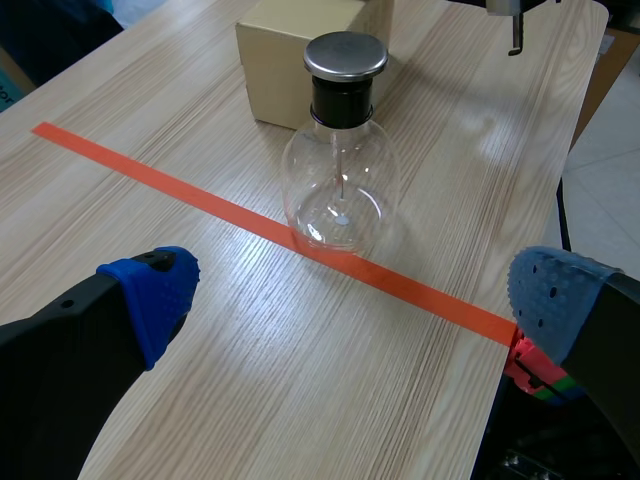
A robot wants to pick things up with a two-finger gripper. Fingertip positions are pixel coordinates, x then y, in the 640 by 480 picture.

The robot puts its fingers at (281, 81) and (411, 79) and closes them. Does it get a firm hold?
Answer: Yes

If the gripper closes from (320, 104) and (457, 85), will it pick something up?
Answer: No

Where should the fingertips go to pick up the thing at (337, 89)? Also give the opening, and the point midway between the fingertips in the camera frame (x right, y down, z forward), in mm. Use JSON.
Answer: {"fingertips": [[281, 96], [408, 111]], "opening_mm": 80, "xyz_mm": [12, -89, 241]}

